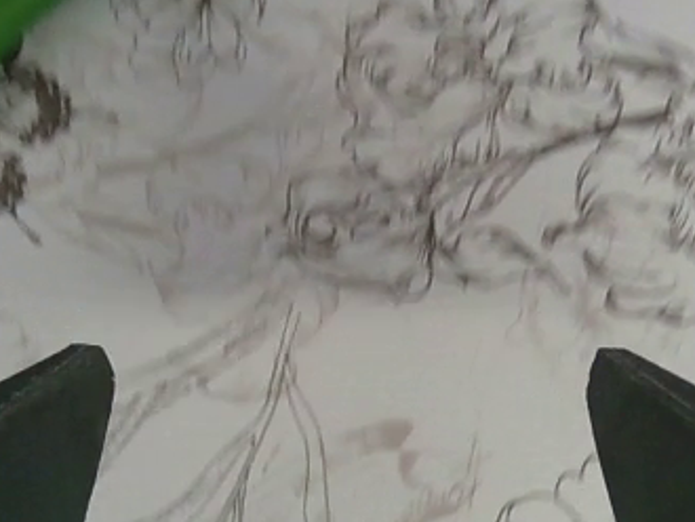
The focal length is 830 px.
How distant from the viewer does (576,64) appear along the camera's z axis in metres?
0.269

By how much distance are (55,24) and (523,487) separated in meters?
0.209

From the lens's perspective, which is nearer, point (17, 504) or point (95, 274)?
point (17, 504)

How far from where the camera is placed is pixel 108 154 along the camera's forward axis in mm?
262

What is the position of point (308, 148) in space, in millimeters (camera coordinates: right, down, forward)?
(-12, -36, 263)

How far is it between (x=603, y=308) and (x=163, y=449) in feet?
0.460

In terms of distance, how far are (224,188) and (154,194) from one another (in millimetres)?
22

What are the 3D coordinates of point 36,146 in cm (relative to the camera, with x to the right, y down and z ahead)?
(-9.9, -3.6, 26.3)

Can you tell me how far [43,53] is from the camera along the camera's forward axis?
0.882 ft

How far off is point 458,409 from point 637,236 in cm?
7.9

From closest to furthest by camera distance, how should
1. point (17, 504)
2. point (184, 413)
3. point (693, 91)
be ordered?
1. point (17, 504)
2. point (184, 413)
3. point (693, 91)

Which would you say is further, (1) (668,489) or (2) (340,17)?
(2) (340,17)

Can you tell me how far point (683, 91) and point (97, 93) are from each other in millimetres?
190

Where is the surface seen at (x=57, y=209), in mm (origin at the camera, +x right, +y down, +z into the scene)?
(-91, -16, 259)

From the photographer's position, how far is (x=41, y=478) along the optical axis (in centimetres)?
11.9

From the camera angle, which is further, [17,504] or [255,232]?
[255,232]

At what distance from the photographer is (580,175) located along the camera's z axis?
0.262 metres

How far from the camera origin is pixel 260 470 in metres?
0.244

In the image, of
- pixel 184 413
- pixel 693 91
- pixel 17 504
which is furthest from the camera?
pixel 693 91

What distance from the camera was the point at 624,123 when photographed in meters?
0.265

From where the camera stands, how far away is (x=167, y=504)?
0.242 m

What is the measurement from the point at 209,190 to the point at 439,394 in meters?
0.095

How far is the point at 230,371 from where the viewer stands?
0.250 metres
